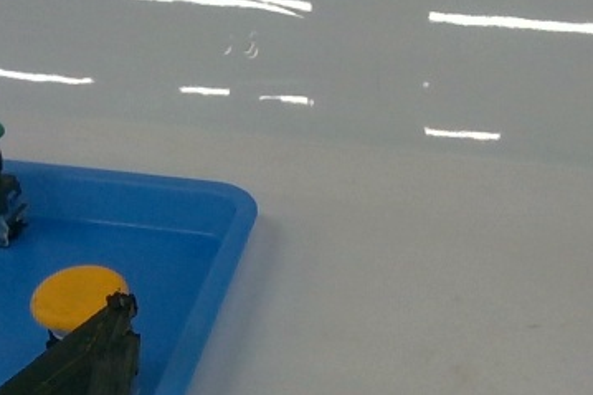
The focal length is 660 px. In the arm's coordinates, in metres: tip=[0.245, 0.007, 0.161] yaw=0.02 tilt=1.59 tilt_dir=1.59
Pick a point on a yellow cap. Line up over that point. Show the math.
Yellow cap: pixel (76, 291)
Where the gripper would land: below the image
Gap right in the image: about -0.122 m
Gap up in the image: about 0.144 m
Image right, in the arm's axes = (cos(yaw), sin(yaw)) = (cos(0.02), sin(0.02)) = (1.000, 0.020)
Image up, in the arm's axes = (-sin(yaw), cos(yaw)) = (-0.020, 1.000)
Move = gap right * image right + gap up * image up = -0.122 * (1.000, 0.020) + 0.144 * (-0.020, 1.000) = (-0.125, 0.142) m
Goal = tip + move = (0.245, 0.007) + (-0.125, 0.142) = (0.120, 0.149) m
Distance to move = sqrt((-0.125)^2 + 0.142^2) = 0.189 m
Lined up to begin with (within 0.02 m)? 0.189 >= 0.02, so no
